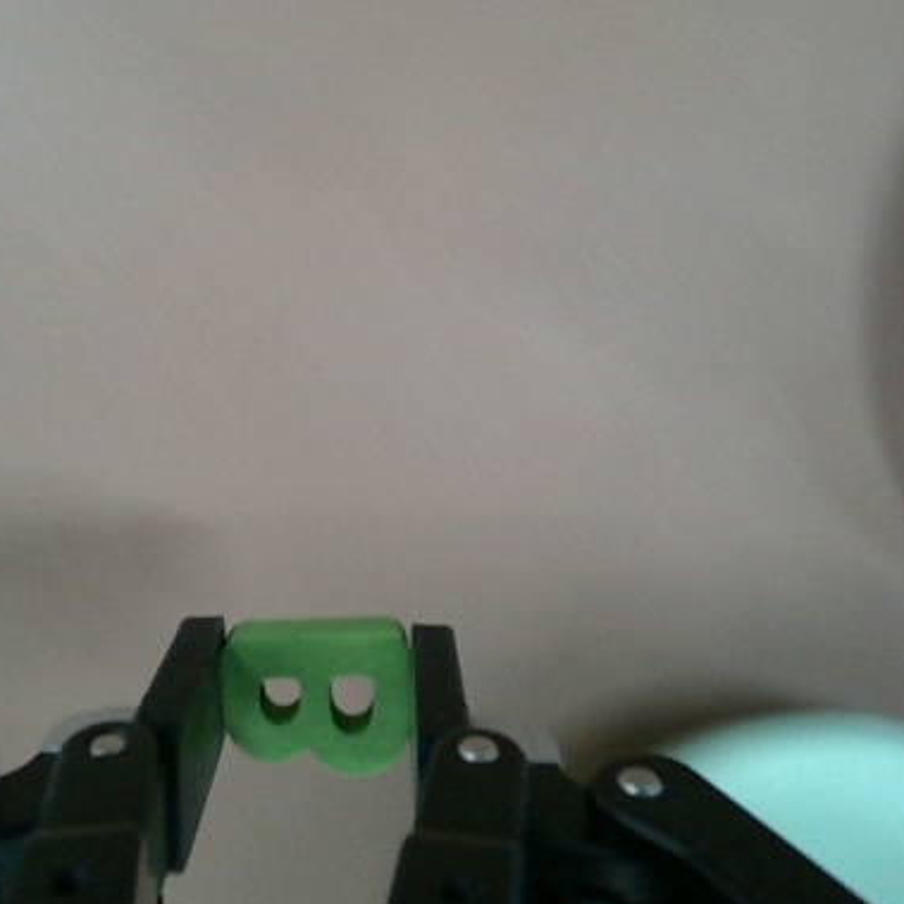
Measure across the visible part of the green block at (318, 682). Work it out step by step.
Real size ≈ 2.3 cm
Edges: (318, 621), (318, 757)
Size in pixels = 757 - 621 = 136 px
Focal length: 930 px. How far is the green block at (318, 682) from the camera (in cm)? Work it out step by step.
Depth = focal length * real size / size in pixels = 930 * 2.3 / 136 = 15.7 cm
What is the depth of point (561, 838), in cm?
10.8
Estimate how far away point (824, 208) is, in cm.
25.7
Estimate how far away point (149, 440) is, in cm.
22.5
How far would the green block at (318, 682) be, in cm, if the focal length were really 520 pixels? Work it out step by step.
Depth = focal length * real size / size in pixels = 520 * 2.3 / 136 = 8.8 cm
